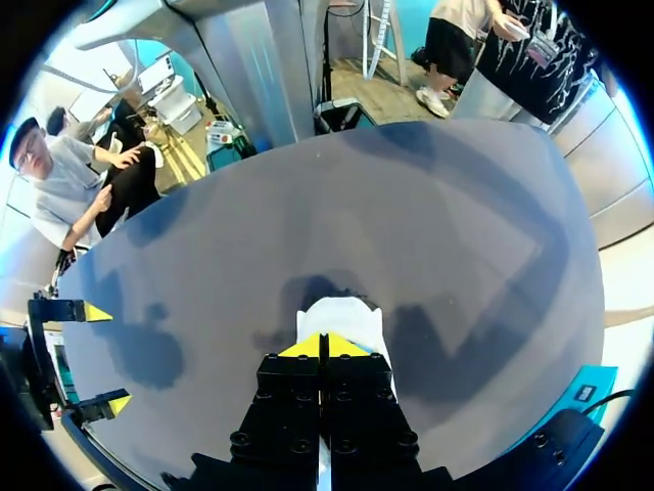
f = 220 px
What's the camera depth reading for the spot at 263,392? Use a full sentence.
The distance between the lens and the spot at 263,392 is 6.6cm.
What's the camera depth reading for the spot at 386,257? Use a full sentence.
The distance between the lens and the spot at 386,257 is 24.9cm.
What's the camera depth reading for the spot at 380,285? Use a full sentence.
The distance between the lens and the spot at 380,285 is 24.1cm.
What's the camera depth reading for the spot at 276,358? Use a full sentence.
The distance between the lens and the spot at 276,358 is 8.5cm.
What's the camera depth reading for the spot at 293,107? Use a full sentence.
The distance between the lens and the spot at 293,107 is 51.3cm.
